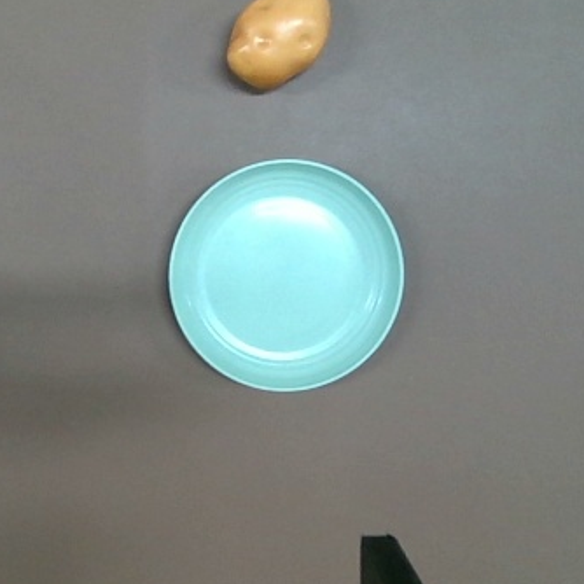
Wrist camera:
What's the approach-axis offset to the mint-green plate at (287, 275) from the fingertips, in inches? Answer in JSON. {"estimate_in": 17.4}
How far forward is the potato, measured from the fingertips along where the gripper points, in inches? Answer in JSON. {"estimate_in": 15.4}
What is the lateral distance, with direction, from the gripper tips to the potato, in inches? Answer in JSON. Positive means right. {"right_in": 2.4}
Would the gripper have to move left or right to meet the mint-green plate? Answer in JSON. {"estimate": "right"}
